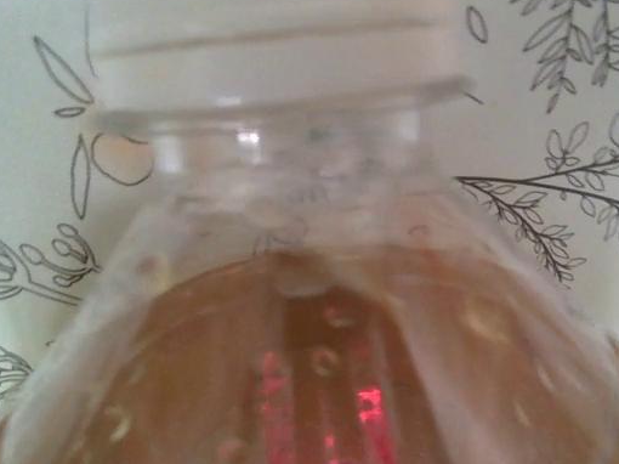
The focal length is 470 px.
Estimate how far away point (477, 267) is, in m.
0.083
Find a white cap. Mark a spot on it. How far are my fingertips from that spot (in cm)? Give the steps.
Where the fingertips would meet: at (355, 408), depth ~ 9.4 cm
White cap: at (203, 24), depth ~ 6.9 cm
Ahead = object depth - fingertip depth = 6.9 - 9.4 = -2.5 cm
Right of the fingertips ~ -2.3 cm
Down from the fingertips ~ -6.5 cm
Straight-line distance = sqrt(ahead**2 + right**2 + down**2) = sqrt((-2.5)**2 + (-2.3)**2 + (-6.5)**2) = 7.3 cm
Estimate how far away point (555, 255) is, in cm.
9.0
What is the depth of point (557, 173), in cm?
8.4
